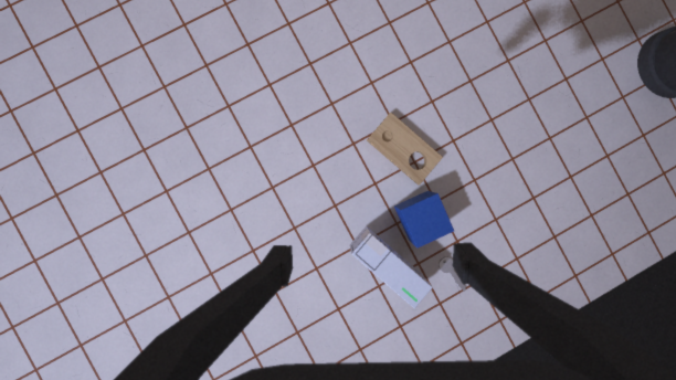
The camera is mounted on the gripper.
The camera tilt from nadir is 4°.
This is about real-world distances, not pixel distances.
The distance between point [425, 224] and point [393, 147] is 0.100 metres.
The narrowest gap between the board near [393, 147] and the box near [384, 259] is 0.080 metres.
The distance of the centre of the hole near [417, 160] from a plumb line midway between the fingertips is 0.098 metres.
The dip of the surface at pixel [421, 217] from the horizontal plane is 0°.
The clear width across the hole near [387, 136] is 0.013 metres.
